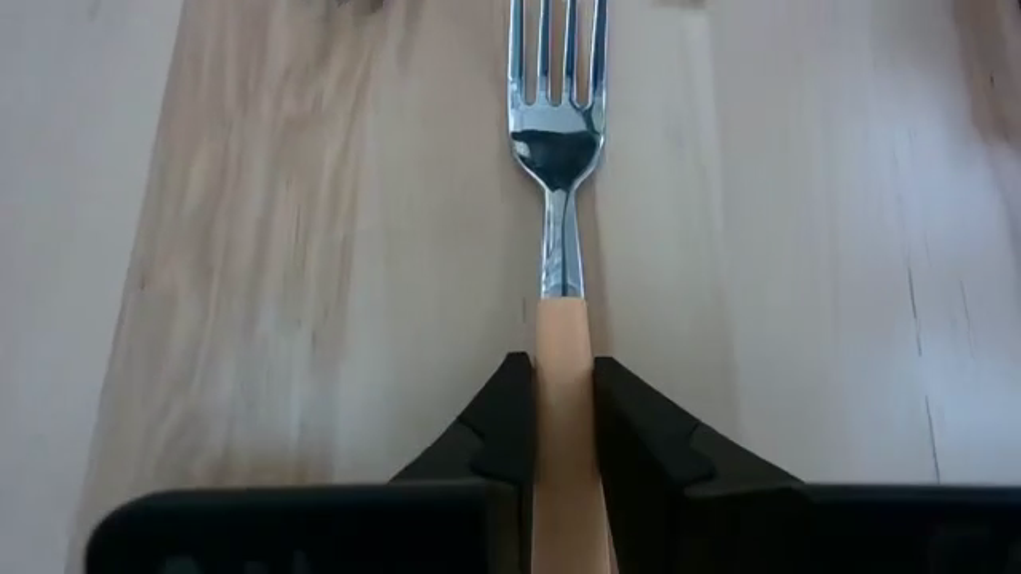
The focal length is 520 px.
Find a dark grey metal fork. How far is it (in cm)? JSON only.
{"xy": [554, 128], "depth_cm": 11.3}
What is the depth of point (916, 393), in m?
0.111
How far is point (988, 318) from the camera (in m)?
0.117
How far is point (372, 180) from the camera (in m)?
0.110
